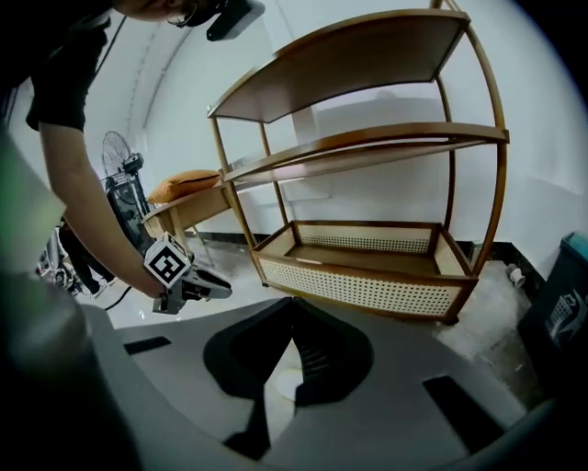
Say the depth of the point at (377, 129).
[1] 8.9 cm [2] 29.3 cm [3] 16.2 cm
[3]
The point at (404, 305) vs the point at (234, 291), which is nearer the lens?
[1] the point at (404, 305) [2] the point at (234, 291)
[1]
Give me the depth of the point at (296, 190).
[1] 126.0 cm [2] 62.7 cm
[2]
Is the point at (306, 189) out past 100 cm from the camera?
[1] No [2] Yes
[1]
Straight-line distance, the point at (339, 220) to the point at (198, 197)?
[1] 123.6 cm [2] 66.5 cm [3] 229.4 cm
[2]
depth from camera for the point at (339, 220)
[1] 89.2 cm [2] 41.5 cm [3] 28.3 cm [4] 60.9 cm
[4]
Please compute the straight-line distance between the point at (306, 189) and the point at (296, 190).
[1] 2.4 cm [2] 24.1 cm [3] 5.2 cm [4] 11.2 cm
[3]
